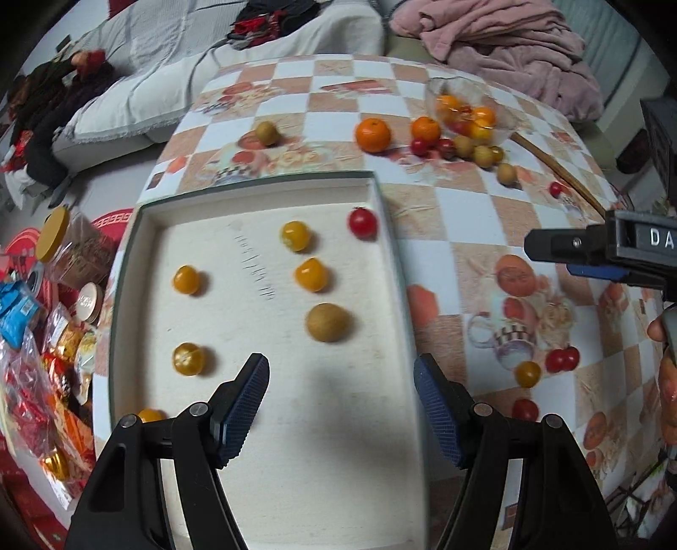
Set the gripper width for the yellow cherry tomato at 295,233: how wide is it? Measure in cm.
roughly 2 cm
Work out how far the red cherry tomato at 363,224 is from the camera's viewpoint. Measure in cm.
roughly 19 cm
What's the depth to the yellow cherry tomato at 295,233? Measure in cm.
roughly 18 cm
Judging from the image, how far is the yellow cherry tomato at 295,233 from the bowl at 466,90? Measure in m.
roughly 0.34 m
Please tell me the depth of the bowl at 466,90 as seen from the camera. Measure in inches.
roughly 10 in
